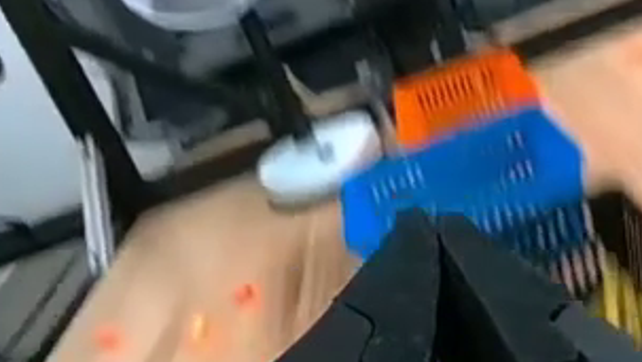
[request] ok so pixel (594, 278) and pixel (49, 66), which one is further away from the camera in this shot
[reply] That would be pixel (49, 66).
[request] What depth does the camera see pixel (581, 274) at?
[reply] Looks like 36.9 centimetres.
[request] hey which is further back, pixel (282, 263) or pixel (384, 121)
[reply] Pixel (384, 121) is further.
[request] In terms of distance to the camera, which is greater: pixel (437, 250) or pixel (498, 166)?
[reply] Pixel (498, 166), it's more distant.
